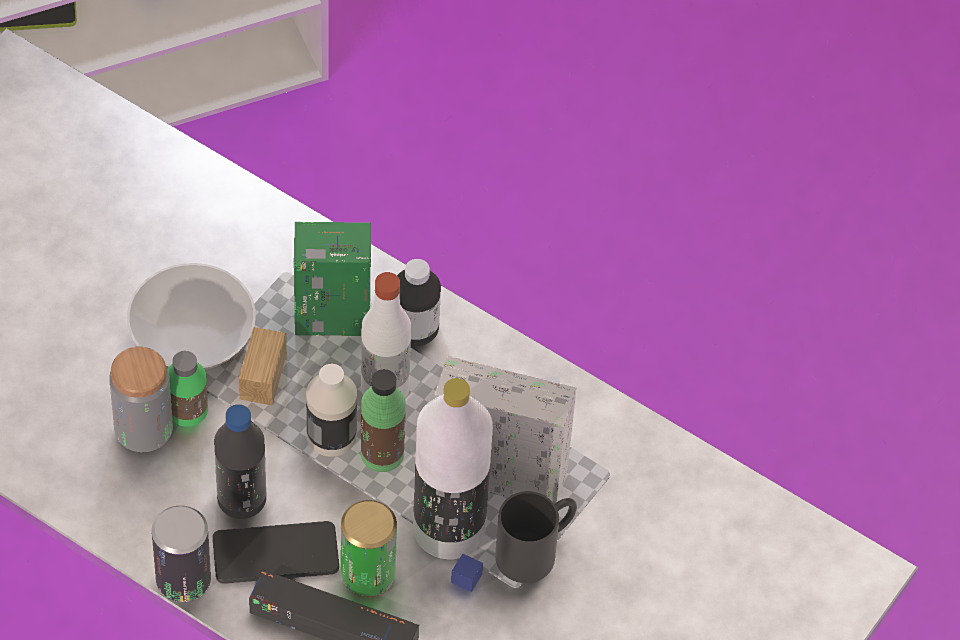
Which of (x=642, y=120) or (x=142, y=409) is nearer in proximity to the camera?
(x=142, y=409)

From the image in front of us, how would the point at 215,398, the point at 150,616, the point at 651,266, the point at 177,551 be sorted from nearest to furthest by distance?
the point at 177,551
the point at 215,398
the point at 150,616
the point at 651,266

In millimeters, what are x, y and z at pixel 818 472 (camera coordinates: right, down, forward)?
(493, 222, 4990)

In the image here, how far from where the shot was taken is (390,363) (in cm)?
416.8

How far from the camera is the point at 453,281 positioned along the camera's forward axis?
515.6cm

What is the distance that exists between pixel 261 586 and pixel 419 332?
41.3 cm

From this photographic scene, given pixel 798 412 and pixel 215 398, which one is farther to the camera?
pixel 798 412

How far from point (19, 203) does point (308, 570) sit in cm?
66.4

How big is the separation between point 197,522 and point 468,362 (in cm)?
37.2

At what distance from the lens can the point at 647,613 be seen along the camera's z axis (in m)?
4.104

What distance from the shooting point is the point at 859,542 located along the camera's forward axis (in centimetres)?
416.9

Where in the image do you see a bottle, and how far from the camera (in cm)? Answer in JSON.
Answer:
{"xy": [383, 423], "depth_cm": 410.5}

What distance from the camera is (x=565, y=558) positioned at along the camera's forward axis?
4.142 metres

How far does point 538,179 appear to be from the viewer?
5268 mm

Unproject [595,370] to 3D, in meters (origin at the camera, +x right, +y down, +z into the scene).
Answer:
(0.171, 0.075, 5.076)

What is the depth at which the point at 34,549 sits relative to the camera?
15.985ft

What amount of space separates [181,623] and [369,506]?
86.0 cm

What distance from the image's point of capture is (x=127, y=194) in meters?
4.422
